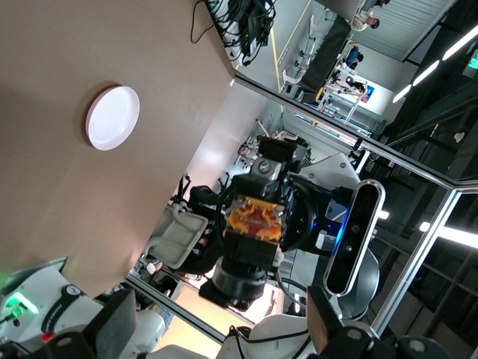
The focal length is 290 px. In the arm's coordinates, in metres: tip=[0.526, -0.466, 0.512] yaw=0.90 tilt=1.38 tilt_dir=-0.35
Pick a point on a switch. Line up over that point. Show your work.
Switch: at (255, 220)
Going straight down, the gripper lands: left of the picture
Error right in the picture ~ 0.057 m
Error up in the picture ~ -0.078 m
Picture right, in the arm's axes = (cos(yaw), sin(yaw)) = (cos(0.90), sin(0.90)) = (0.622, 0.783)
Picture up, in the arm's axes = (-sin(yaw), cos(yaw)) = (-0.783, 0.622)
Move = error right * picture right + error up * picture up = 0.057 * (0.622, 0.783) + (-0.078) * (-0.783, 0.622) = (0.097, -0.004) m
New position = tip + move = (0.526, -0.466) + (0.097, -0.004) = (0.623, -0.470) m
Length of the move = sqrt(0.097**2 + (-0.004)**2) = 0.097 m
Lined up already (within 0.02 m)? 0.097 >= 0.02, so no
